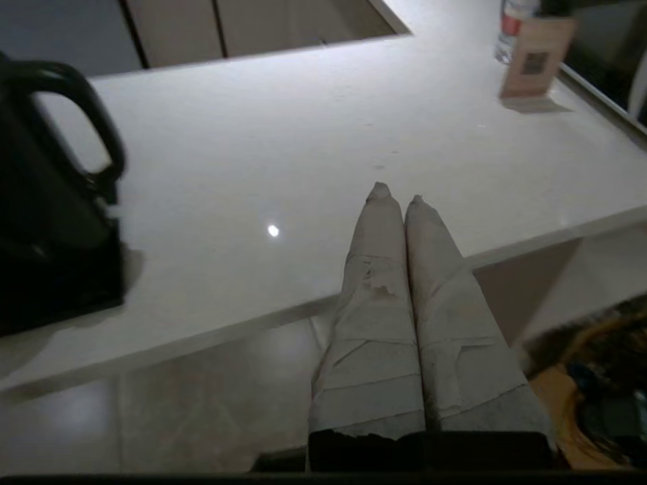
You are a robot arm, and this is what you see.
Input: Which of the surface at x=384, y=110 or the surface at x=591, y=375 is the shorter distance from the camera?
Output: the surface at x=384, y=110
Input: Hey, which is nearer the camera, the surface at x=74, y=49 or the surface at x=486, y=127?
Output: the surface at x=486, y=127
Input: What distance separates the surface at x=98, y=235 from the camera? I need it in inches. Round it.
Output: 23 inches
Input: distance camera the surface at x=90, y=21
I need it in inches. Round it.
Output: 73 inches
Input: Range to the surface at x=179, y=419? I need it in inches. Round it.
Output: 53 inches
